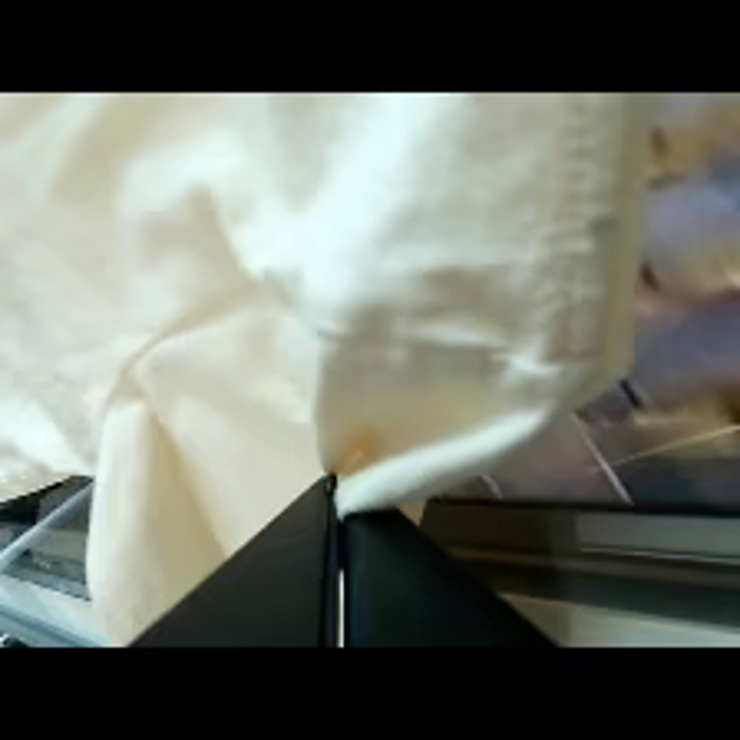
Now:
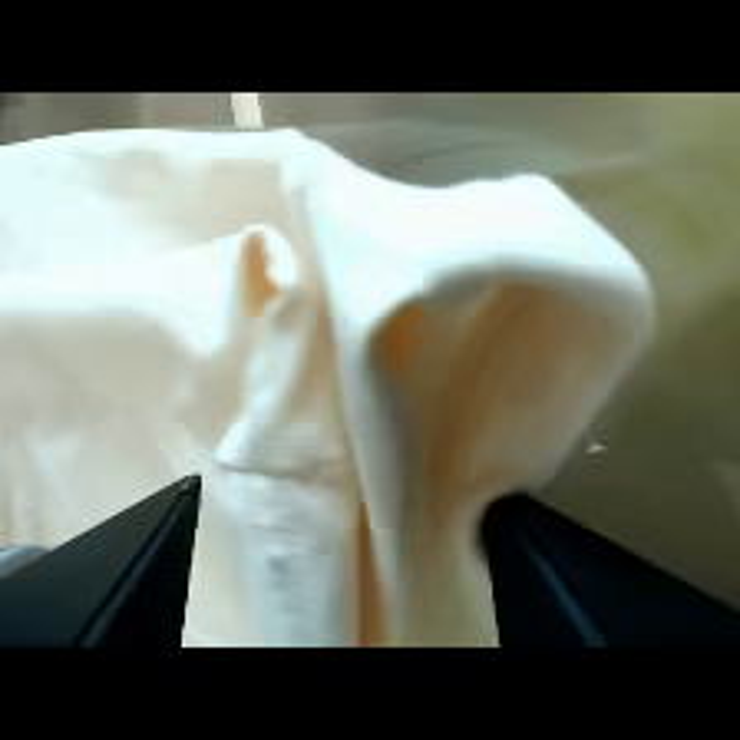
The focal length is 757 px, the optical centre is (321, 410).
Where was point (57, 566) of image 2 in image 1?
on the gripper
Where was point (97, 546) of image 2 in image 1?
on the gripper
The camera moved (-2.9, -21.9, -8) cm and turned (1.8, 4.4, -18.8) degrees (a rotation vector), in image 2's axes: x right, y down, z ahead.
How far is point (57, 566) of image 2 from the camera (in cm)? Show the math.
In image 1: it moves with the camera, so can't triangulate
Depth by eye ~ 11.9 cm
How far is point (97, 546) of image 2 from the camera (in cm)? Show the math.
In image 1: it moves with the camera, so can't triangulate
Depth by eye ~ 12.7 cm
